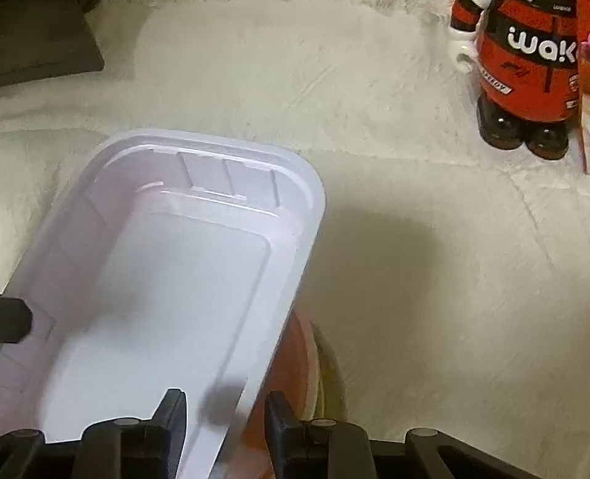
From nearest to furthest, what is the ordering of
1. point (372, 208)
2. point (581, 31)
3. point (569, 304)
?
1. point (581, 31)
2. point (569, 304)
3. point (372, 208)

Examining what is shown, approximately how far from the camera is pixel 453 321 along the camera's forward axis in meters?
0.302

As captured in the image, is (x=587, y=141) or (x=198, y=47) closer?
(x=587, y=141)

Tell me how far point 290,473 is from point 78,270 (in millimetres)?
148

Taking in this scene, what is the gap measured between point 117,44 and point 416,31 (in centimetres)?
29.5

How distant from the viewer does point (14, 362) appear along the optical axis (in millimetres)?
162

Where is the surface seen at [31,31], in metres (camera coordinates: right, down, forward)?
(-0.251, -0.220, 0.377)

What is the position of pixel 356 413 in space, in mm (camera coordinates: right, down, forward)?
(41, 110, 281)

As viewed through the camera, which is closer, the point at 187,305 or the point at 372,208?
the point at 187,305

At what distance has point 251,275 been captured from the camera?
19.6 centimetres

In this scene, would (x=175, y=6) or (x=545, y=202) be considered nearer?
(x=545, y=202)

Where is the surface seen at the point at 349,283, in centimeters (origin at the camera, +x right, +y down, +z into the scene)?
(4.0, 3.1, 33.0)

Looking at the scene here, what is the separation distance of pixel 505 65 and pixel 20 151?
459mm

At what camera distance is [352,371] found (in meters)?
0.296

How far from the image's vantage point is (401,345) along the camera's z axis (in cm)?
30.0

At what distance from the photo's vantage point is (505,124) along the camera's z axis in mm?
366

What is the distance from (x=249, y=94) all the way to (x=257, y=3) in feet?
0.321

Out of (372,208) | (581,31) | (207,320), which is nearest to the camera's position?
(207,320)

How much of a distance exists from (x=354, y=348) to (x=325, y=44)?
0.889 ft

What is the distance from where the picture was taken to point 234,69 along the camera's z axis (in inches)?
16.35

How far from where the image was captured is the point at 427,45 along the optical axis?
1.294 feet

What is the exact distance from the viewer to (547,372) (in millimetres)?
271

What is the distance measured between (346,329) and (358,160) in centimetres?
14.8
